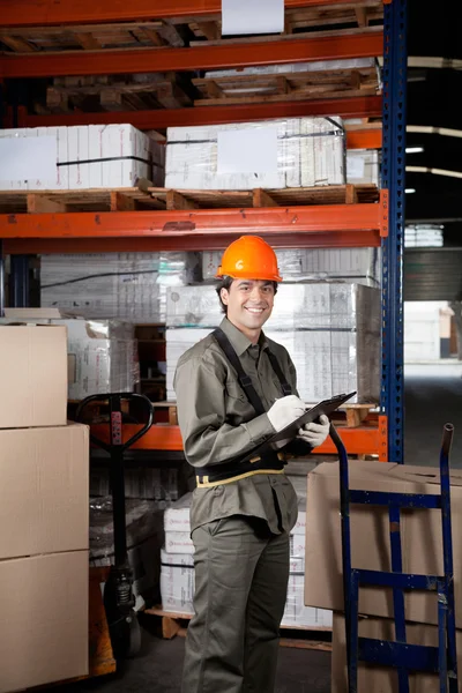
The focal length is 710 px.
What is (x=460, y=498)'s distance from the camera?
302 centimetres

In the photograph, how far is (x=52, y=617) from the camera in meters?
3.83

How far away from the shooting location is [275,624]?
327 centimetres

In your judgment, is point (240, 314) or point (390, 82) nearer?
point (240, 314)

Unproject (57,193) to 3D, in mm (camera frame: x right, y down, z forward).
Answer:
(-1194, -1051, 4867)

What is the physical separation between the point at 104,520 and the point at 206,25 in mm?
3657

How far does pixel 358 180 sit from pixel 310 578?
3477mm

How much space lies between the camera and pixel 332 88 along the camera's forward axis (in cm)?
552

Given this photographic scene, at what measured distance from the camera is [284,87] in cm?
546

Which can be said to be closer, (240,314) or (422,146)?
(240,314)

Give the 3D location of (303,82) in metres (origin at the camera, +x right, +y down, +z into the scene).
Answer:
(0.56, -2.05, 5.52)

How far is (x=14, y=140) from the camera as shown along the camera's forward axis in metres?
4.93

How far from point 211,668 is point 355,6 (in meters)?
4.17

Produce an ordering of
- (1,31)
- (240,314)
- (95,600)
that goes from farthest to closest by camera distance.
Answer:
(1,31)
(95,600)
(240,314)

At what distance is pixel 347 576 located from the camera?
3.03 metres

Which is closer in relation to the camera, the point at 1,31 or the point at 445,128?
the point at 1,31

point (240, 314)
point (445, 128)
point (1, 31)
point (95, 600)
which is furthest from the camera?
point (445, 128)

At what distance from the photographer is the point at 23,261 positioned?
6.10m

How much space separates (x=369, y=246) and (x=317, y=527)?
284cm

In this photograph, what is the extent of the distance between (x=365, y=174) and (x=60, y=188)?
246 cm

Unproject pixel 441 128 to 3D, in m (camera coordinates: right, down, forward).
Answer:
(5.62, -5.81, 18.91)

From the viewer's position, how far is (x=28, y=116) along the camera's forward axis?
6.12 metres

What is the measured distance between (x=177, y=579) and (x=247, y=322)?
239 cm
